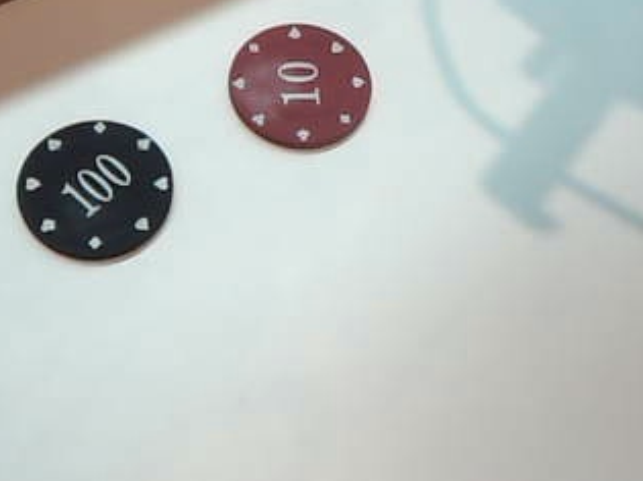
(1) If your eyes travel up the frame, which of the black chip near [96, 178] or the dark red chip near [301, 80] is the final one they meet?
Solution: the dark red chip
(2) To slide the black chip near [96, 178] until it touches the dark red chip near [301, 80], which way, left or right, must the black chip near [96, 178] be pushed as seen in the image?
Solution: right
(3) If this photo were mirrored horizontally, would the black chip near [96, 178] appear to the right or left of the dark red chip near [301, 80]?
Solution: right
